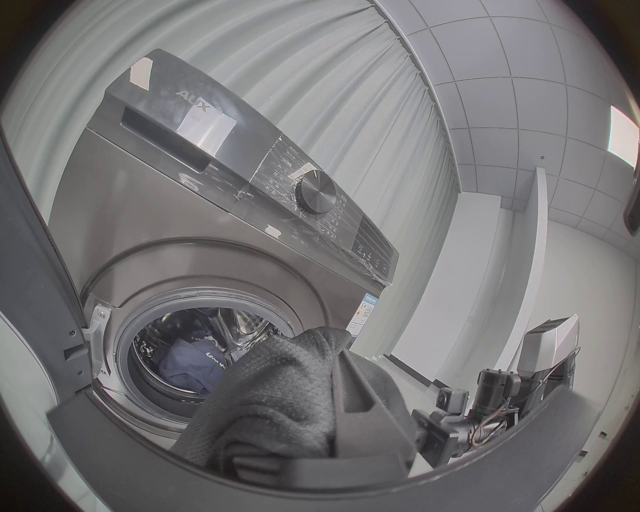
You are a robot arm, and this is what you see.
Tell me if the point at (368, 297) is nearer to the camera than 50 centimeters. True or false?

True.

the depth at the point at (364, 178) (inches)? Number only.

39.8

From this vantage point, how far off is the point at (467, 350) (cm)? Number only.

163.0

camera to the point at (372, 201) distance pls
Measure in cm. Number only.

110.7

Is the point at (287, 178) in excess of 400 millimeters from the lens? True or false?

False.

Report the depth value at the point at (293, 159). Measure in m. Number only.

0.205

